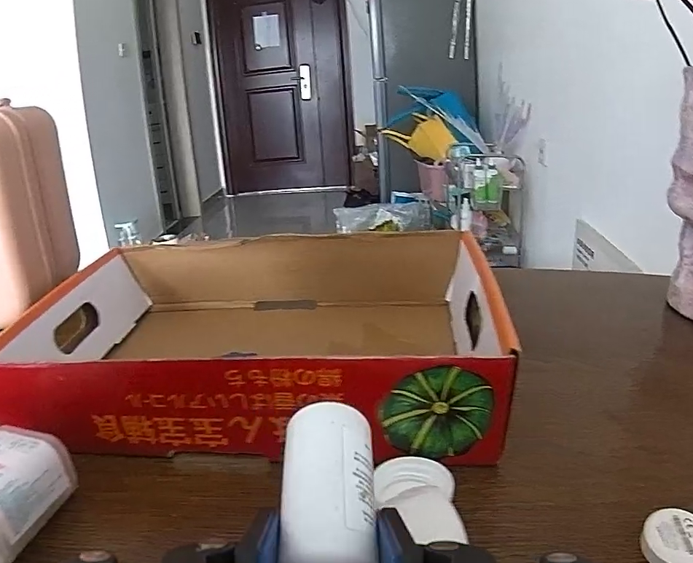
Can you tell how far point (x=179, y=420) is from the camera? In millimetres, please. 281 millimetres
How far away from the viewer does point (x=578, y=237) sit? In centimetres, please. 137.1 centimetres
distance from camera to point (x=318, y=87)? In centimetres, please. 442.5 centimetres
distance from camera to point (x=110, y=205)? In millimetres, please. 2767 millimetres
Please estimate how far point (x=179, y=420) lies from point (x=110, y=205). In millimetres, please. 2804 millimetres
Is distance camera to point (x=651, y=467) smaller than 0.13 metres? no
